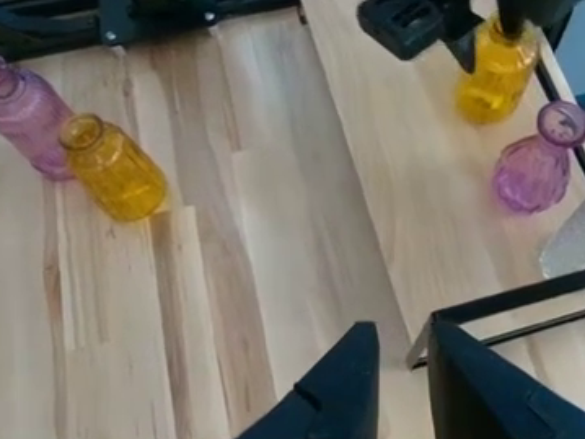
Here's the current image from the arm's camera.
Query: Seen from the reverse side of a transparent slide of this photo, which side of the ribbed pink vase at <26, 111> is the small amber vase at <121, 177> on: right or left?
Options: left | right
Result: left
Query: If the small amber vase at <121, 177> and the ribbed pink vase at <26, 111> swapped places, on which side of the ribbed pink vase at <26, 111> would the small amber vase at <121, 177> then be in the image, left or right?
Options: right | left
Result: left
